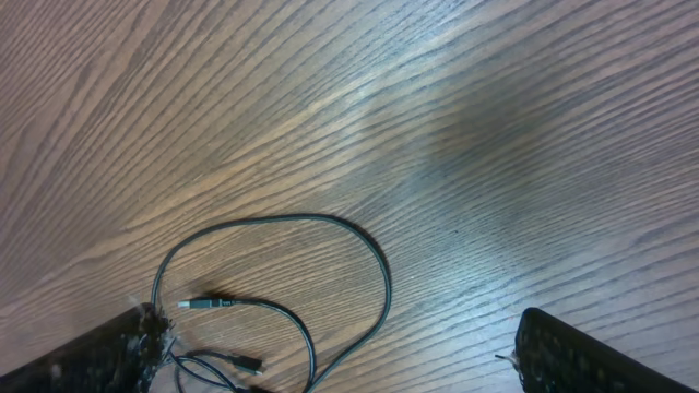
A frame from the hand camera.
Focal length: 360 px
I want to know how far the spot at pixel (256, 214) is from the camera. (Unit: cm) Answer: 28cm
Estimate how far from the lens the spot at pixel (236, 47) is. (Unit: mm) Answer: 238mm
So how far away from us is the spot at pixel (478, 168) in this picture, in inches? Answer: 9in
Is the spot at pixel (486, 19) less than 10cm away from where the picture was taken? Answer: nope
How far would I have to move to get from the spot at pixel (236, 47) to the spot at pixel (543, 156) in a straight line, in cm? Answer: 21cm
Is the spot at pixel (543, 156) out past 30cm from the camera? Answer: nope
